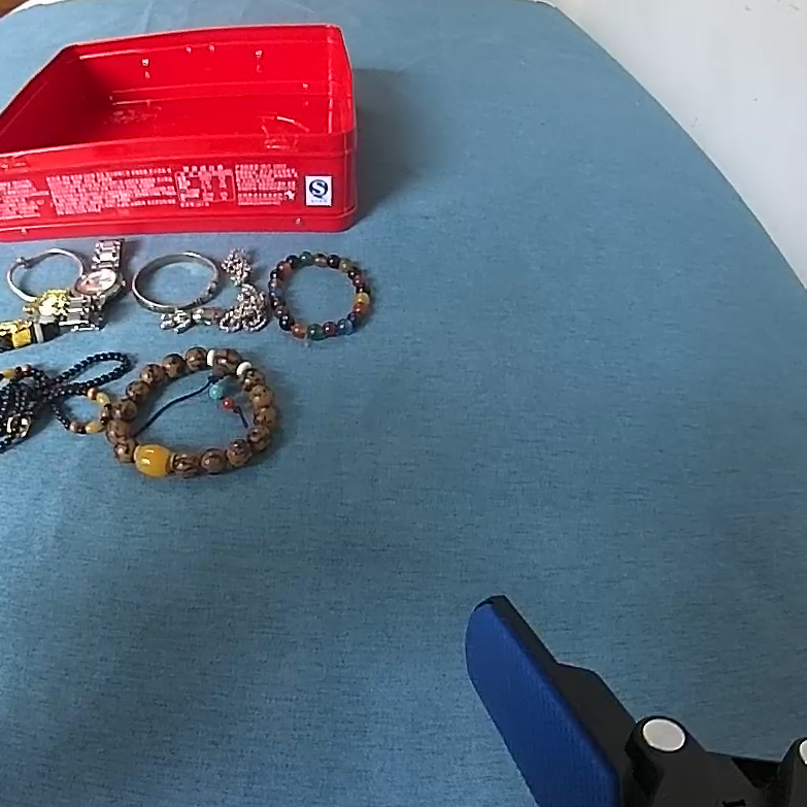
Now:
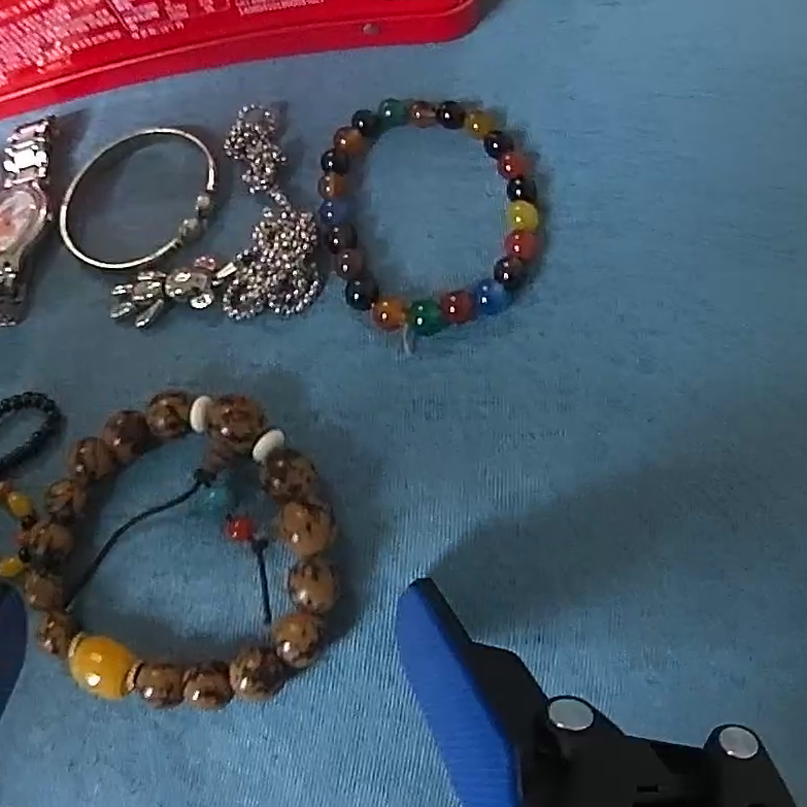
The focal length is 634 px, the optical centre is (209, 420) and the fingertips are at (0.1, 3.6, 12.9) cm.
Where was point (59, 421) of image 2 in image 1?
[130, 363]
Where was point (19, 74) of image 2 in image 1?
[107, 211]
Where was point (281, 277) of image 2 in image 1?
[248, 317]
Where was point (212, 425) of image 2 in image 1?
[218, 359]
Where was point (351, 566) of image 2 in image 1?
[282, 417]
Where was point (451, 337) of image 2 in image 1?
[327, 342]
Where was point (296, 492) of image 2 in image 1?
[258, 382]
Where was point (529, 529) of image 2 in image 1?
[361, 405]
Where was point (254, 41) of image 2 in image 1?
[239, 221]
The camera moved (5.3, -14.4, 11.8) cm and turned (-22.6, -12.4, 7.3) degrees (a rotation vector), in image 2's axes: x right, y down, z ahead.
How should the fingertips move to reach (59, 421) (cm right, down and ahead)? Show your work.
Match in image 1: (130, 363)
Lens distortion: small
Corrected for the turn = (130, 363) rotated by (22.6, 12.4, -7.3) degrees = (243, 91)
Parallax in y = 91 - 421 = -330 px
Pixels from centre = 91 - 420 = -329 px
Depth = (focal length × move down - pixels from centre × move ahead) / parallax = (634 × (-14.4) - (-329) × 11.8) / (-330) = (-9129.6 - (-3882.2)) / (-330) = -5247.4 / (-330) = 15.9 cm
Right of the camera = (x - centre x) × depth / focal length = (59 - 209) × 15.9 / 634 = -3.8 cm
Down from the camera = (y - centre y) × depth / focal length = (421 - 420) × 15.9 / 634 = 0.0 cm
Offset = (right, down, depth) - fingertips = (-3.8, 0.0, 15.9) - (0.1, 3.6, 12.9) = (-3.9, -3.6, 3.0) cm
Would closing now pinch that exact spot? no
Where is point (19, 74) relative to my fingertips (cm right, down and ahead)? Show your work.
Match in image 1: (107, 211)
Lens distortion: too large to triangulate
Depth ≈ 18.7 cm
Right of the camera ≈ -6.6 cm
Down from the camera ≈ -11.9 cm
Offset = (right, down, depth) - fingertips = (-6.6, -11.9, 18.7) - (0.1, 3.6, 12.9) = (-6.7, -15.5, 5.8) cm
Would closing now pinch that exact spot? no
